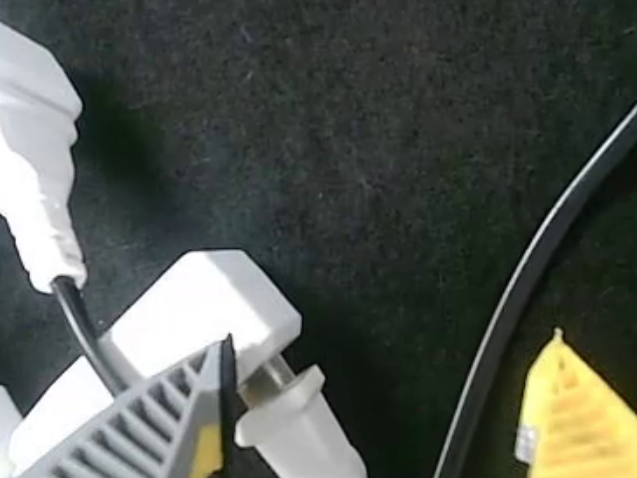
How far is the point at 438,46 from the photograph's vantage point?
15.3cm

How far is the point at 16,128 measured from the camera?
0.14 m

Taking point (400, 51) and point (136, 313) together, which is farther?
point (400, 51)

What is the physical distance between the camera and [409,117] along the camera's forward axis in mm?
152

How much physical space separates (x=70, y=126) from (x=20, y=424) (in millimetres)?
56

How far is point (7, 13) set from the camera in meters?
0.17

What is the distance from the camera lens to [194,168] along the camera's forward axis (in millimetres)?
158

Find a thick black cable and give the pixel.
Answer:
(592,175)

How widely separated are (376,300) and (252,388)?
0.03 meters

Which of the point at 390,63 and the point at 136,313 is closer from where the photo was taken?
the point at 136,313

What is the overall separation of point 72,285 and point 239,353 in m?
0.03

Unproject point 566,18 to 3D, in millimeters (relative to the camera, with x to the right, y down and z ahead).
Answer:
(45, -41, 150)

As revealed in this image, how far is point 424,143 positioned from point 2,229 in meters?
0.09

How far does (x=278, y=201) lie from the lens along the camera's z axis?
0.15 m

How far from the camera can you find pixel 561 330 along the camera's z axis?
0.14 m

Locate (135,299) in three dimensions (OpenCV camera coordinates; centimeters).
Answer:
(-3.7, 1.2, 15.7)

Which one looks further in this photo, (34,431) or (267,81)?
(267,81)

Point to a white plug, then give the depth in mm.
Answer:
[313,449], 132 mm

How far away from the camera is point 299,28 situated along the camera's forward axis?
0.16m
